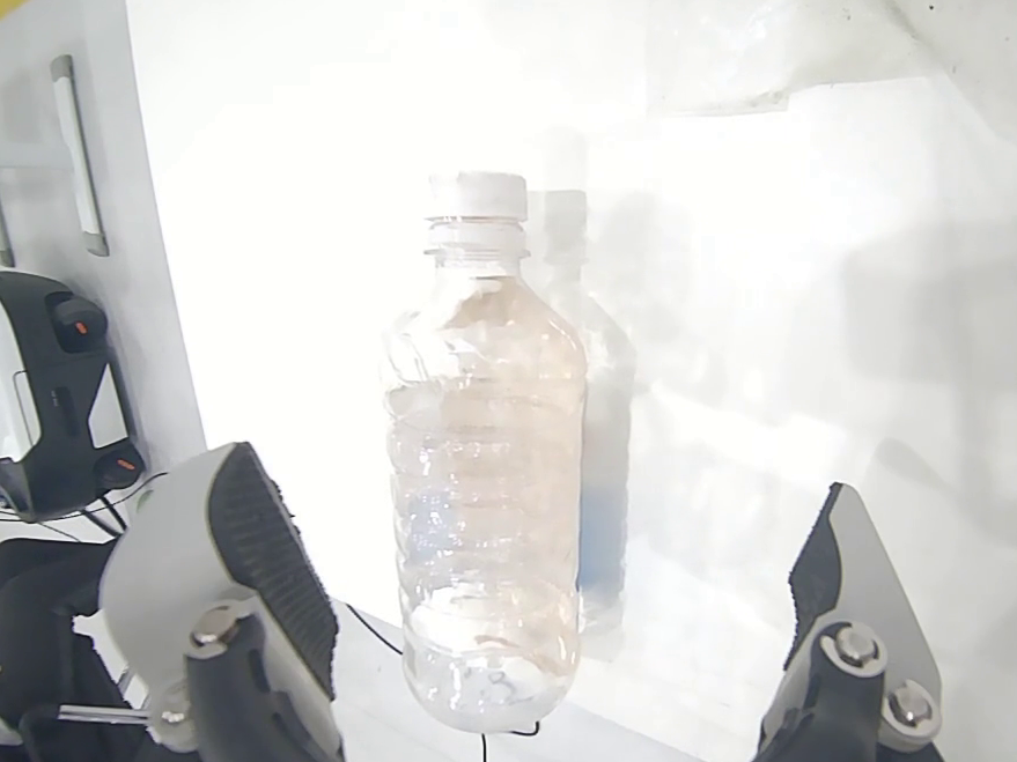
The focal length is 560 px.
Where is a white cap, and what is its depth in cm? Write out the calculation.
Position in the image: (469, 194)
Opposite edges: (431, 194), (526, 198)
Apparent span = √((526 - 431)² + (198 - 194)²) = 95 px
Physical span ≈ 2.6 cm
Distance = focal length · physical span / apparent span = 560 · 2.6 / 95 = 15.3 cm
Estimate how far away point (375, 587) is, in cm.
29.6
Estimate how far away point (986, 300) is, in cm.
13.2
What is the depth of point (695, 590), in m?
0.199
